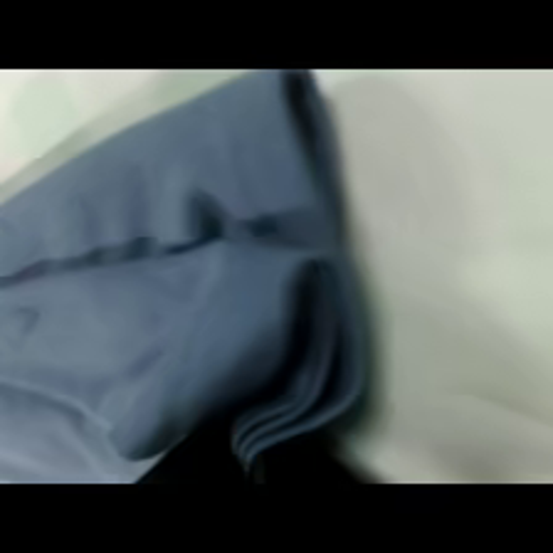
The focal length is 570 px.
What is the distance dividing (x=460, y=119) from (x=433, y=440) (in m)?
0.074

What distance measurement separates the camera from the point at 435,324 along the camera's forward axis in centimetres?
12.4

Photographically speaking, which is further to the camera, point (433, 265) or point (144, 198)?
point (144, 198)

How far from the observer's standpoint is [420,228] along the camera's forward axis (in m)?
0.117

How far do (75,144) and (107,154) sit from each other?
0.022 metres

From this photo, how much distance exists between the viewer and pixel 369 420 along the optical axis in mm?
146

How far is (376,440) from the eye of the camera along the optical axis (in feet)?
0.486

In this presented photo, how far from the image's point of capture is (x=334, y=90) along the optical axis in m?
0.118

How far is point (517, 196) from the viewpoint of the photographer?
0.335 feet

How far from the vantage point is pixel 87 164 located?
17.9 cm

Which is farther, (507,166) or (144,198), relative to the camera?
(144,198)

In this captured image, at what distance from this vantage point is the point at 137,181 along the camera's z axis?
16.4 centimetres

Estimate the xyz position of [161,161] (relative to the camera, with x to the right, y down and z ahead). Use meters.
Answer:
(-0.022, -0.040, 0.157)

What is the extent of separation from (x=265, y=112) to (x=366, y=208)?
0.033 metres

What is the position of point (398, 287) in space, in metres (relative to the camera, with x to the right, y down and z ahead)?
(0.035, -0.004, 0.126)

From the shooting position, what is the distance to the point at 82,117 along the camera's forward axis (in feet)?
0.590

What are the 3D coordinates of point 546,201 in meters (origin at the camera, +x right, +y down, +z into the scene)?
(0.054, -0.019, 0.099)

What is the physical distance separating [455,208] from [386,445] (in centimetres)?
6.6

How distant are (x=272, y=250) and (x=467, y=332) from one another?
48 mm

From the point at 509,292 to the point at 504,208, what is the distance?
0.017 meters
